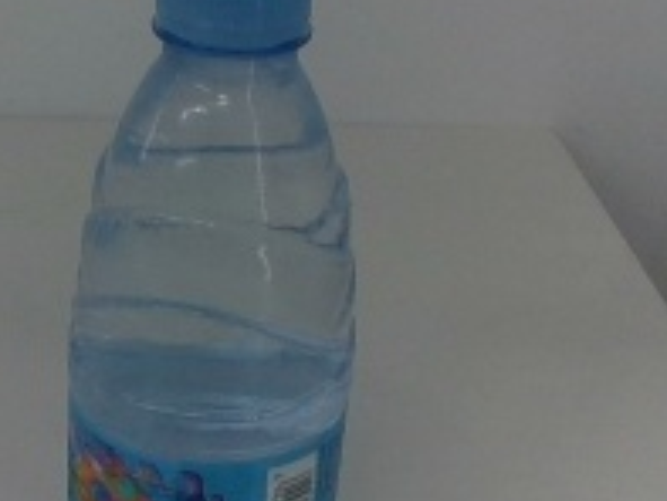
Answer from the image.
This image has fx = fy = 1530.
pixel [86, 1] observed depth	60.5 centimetres
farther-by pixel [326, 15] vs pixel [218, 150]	30.7 centimetres
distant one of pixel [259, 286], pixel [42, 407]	pixel [42, 407]
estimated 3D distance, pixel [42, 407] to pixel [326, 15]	23.8 centimetres
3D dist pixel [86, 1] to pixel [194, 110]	31.0 centimetres
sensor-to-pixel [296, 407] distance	33.7 centimetres
